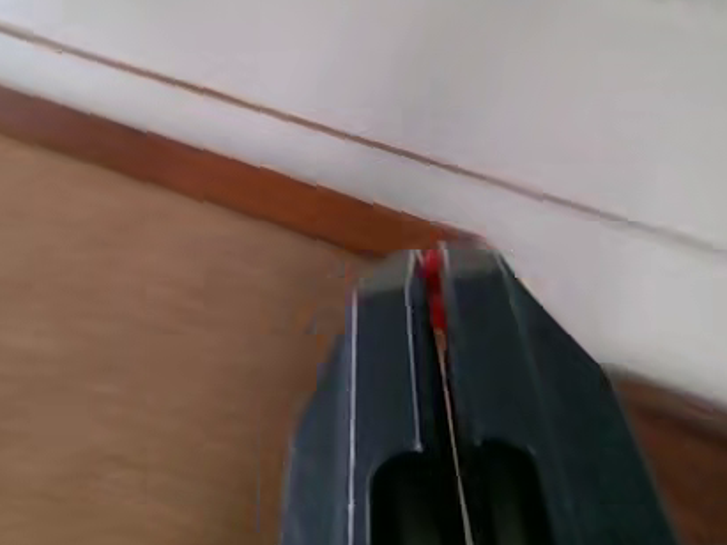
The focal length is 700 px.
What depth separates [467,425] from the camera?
6.5 centimetres

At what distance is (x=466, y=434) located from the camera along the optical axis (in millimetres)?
65

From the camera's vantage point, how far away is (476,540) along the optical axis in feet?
0.20

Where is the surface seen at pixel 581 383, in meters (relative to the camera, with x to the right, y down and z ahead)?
(0.021, 0.011, 0.069)

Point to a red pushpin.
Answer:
[430, 273]

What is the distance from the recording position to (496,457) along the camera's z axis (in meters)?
0.06

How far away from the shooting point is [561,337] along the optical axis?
0.07m

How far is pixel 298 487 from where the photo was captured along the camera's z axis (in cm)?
6.6

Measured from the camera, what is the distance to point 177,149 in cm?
21.8

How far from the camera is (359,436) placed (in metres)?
0.07
